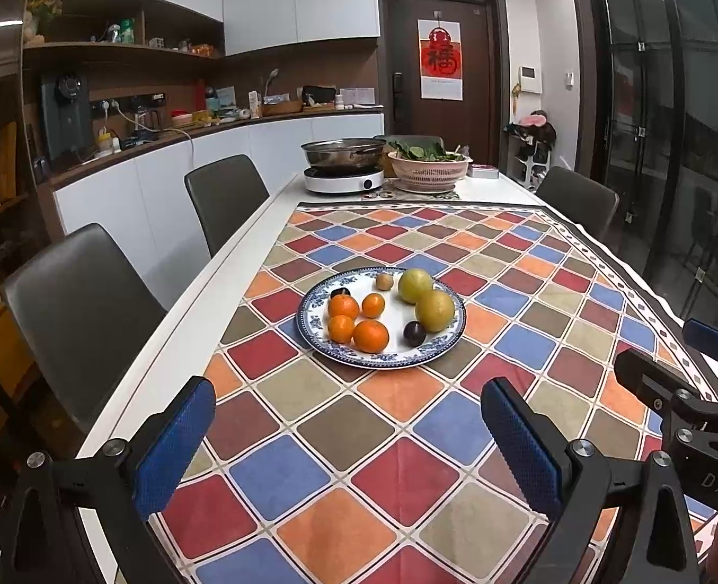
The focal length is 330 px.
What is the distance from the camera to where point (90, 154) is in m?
0.960

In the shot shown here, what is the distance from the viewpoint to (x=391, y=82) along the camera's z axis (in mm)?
2118

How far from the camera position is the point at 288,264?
22.77 inches

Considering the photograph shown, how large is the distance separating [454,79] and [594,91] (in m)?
1.123

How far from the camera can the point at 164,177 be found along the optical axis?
108.0 centimetres

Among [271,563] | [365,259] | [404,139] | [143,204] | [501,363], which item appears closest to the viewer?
[271,563]

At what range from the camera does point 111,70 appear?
0.968 metres

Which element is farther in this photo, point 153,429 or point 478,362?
point 478,362

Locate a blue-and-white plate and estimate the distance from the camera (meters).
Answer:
(442,346), 0.365 meters

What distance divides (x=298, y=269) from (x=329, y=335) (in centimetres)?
21.9

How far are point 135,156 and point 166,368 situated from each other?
0.965 meters

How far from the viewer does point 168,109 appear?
150.1 centimetres

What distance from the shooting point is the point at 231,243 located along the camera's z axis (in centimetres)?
68.1

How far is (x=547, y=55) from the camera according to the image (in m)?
1.636

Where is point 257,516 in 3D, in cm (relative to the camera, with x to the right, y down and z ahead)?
(-8.1, 18.3, 21.0)

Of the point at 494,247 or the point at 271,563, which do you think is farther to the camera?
the point at 494,247

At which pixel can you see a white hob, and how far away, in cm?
(344,181), 89.4 cm

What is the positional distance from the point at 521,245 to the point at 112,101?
178.3 cm

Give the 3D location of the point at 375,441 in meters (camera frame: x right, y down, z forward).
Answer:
(0.016, 0.137, 0.277)

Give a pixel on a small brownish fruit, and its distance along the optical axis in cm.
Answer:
(384, 281), 48.4 cm
